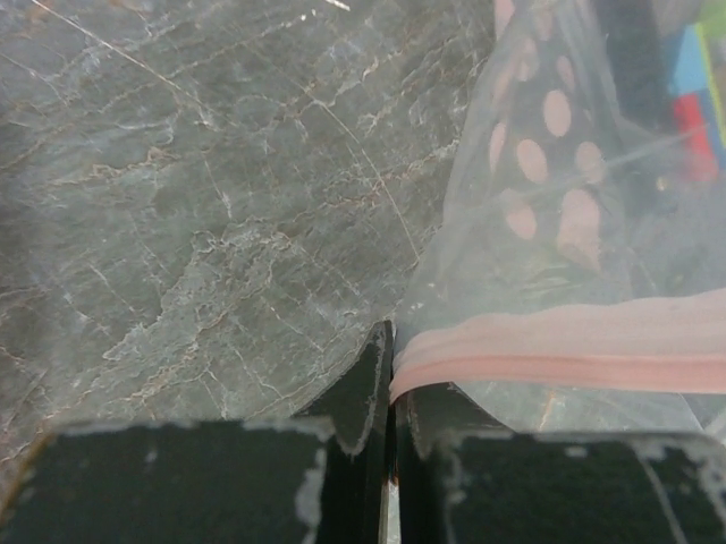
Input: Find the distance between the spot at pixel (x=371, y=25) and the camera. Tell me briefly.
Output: It's about 27.3 cm away.
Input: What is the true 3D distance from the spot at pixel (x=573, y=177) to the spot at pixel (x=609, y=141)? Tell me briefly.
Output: That's roughly 4.7 cm.
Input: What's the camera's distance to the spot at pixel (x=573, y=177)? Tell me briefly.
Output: Looks like 33.6 cm.
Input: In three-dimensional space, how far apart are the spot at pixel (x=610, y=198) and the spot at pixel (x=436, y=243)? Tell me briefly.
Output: About 15.8 cm.
